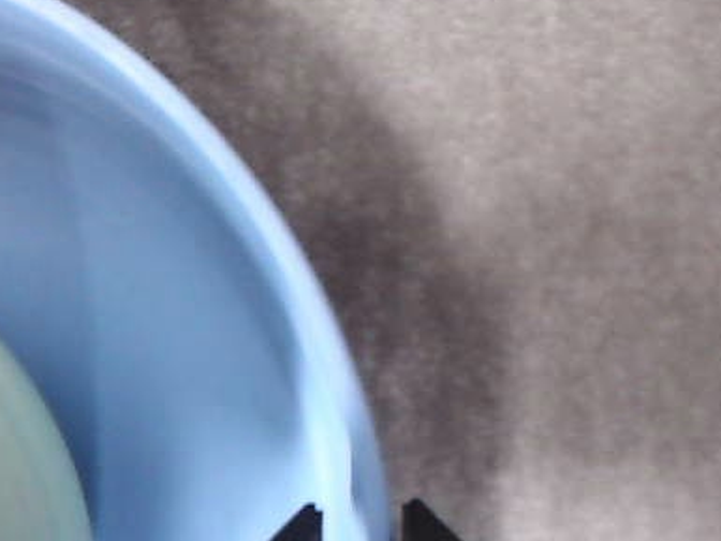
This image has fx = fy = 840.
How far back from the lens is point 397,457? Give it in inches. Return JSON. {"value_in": 5.5}
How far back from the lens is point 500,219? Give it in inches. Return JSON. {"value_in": 5.3}
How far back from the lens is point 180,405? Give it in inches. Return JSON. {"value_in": 5.9}
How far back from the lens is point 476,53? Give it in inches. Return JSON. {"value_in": 5.3}
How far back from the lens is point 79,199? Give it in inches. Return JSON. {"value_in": 6.1}
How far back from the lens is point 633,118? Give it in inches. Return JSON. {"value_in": 5.1}
